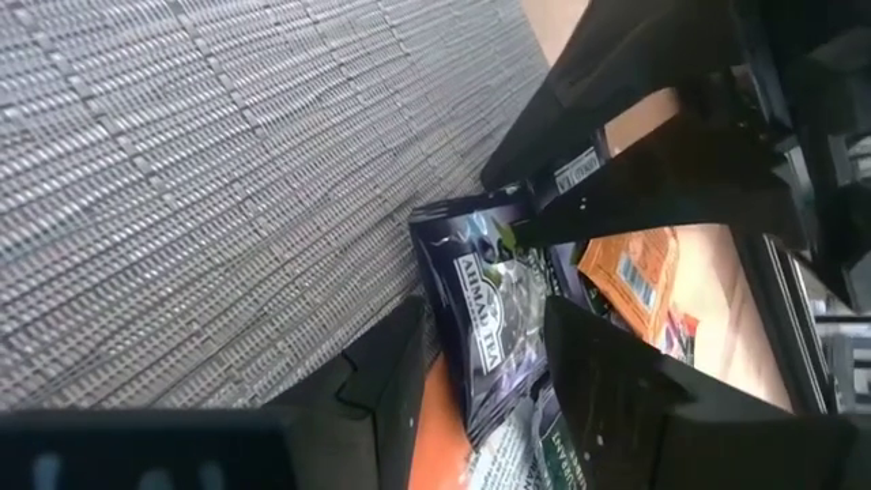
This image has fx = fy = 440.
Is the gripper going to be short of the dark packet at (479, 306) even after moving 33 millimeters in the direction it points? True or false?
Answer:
False.
